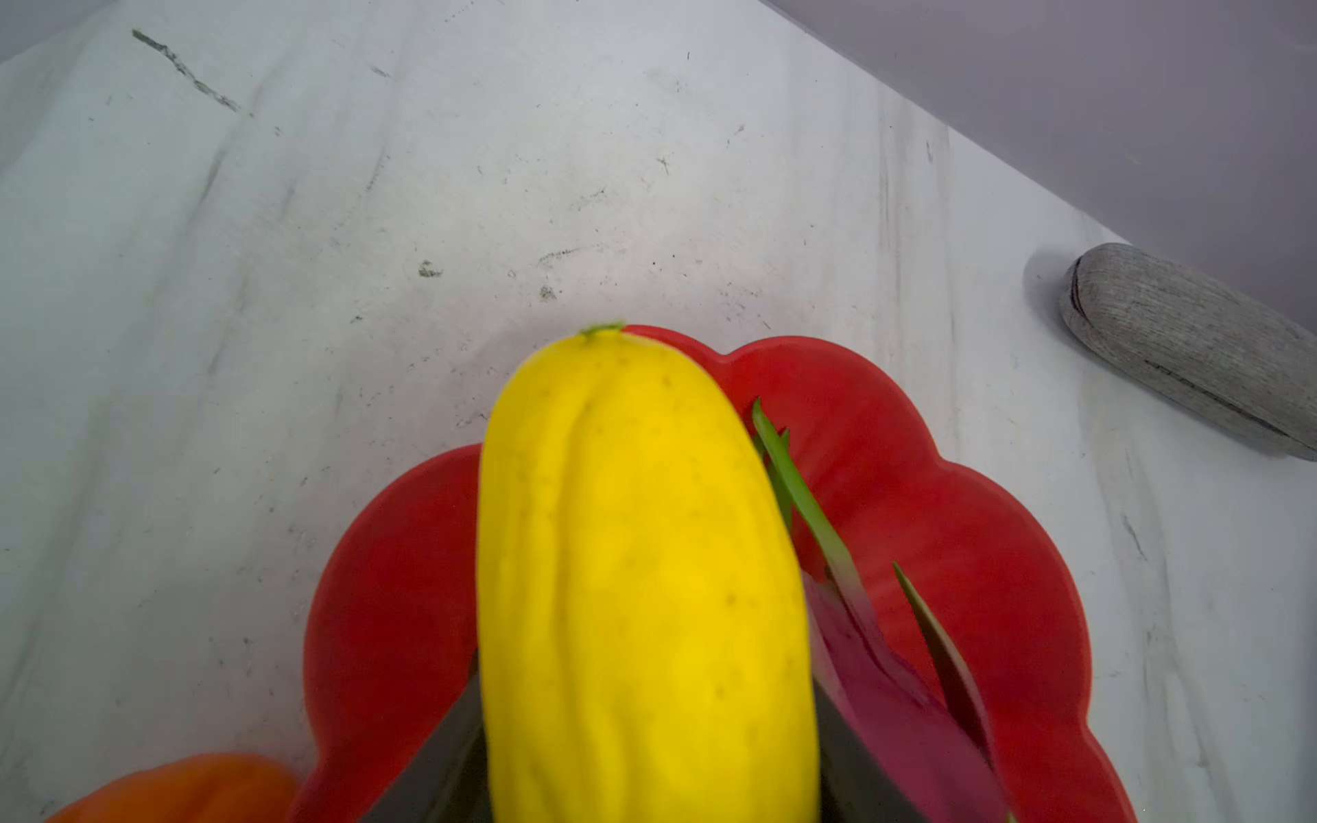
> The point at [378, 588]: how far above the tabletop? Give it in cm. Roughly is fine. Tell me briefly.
It's 4 centimeters up.
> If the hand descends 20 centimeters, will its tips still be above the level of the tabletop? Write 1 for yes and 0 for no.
0
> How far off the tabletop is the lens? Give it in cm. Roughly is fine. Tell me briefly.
The camera is at 20 centimeters.
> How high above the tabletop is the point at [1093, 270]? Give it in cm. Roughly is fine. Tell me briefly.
It's 3 centimeters up.
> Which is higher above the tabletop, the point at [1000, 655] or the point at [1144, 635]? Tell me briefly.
It's the point at [1000, 655].
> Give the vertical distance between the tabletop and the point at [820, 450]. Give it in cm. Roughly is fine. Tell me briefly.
Its height is 3 centimeters.
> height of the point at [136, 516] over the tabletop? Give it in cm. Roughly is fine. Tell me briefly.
Its height is 0 centimeters.
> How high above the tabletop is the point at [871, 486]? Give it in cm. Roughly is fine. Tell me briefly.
It's 3 centimeters up.
